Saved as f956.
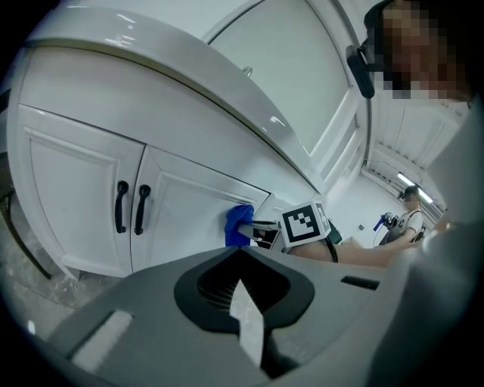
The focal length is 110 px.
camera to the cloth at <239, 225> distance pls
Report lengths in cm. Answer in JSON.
{"result_cm": 27.1}
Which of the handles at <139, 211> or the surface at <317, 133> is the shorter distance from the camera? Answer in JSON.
{"result": "handles at <139, 211>"}
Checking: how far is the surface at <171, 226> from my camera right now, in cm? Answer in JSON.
{"result_cm": 22.7}
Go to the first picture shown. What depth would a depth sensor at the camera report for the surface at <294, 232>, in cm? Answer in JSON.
{"result_cm": 17.1}
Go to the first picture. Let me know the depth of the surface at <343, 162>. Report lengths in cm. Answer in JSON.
{"result_cm": 194.9}
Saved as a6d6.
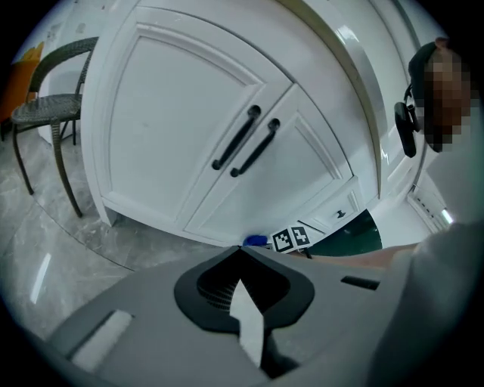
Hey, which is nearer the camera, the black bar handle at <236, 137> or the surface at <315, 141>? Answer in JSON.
{"result": "black bar handle at <236, 137>"}
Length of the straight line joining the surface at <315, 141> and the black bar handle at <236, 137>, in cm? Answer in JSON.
{"result_cm": 15.3}
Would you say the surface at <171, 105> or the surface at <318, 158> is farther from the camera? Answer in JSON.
{"result": "surface at <318, 158>"}
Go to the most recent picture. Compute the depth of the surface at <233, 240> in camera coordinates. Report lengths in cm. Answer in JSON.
{"result_cm": 40.4}
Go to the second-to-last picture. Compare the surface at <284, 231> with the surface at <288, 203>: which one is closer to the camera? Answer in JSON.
{"result": "surface at <284, 231>"}
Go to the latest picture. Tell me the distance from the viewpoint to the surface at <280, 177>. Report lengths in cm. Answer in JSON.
{"result_cm": 23.7}
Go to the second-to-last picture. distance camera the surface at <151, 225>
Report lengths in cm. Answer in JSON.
{"result_cm": 19.8}
